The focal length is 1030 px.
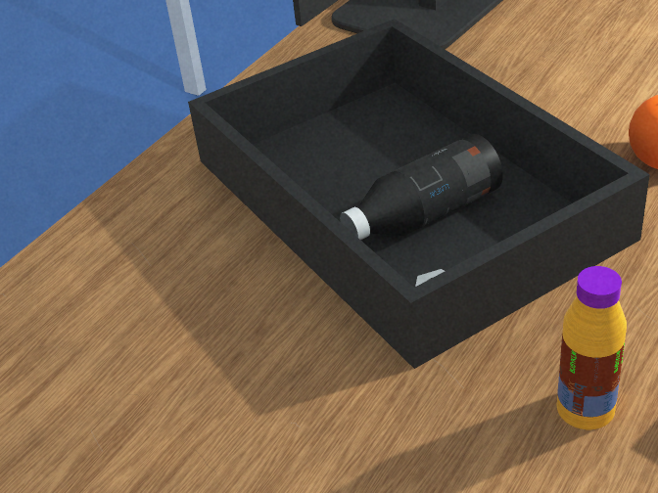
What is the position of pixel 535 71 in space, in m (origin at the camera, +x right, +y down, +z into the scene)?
(0.237, -0.201, 1.182)

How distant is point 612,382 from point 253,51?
2292 millimetres

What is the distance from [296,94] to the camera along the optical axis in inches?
43.79

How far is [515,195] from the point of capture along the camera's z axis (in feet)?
3.304

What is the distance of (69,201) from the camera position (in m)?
2.444

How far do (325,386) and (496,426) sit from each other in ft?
0.469

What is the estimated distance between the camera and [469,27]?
4.150 ft

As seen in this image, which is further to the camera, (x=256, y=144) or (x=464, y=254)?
(x=256, y=144)

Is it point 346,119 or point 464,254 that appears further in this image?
point 346,119

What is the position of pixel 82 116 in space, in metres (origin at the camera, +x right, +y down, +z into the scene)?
(-0.646, -0.341, 2.726)

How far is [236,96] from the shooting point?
3.509ft

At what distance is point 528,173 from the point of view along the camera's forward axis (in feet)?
3.384

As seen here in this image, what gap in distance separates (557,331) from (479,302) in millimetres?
74

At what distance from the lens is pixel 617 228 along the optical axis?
91.2cm

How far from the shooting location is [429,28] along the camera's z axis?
1.259m

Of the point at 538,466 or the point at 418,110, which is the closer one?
the point at 538,466

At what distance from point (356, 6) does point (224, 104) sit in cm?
33.2

